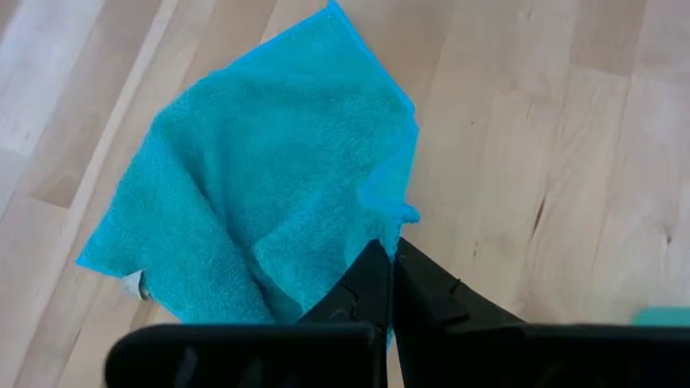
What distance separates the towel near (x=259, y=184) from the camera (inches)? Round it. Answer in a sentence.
It's about 10 inches away.
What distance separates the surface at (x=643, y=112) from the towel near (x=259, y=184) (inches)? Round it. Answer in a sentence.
My estimate is 12 inches.
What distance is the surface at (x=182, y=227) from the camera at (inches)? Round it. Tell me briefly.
Around 10 inches.
